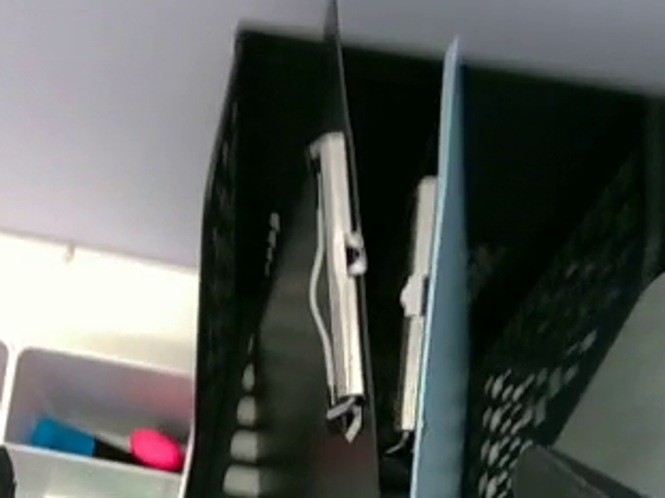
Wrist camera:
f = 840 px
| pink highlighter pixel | column 152, row 449 |
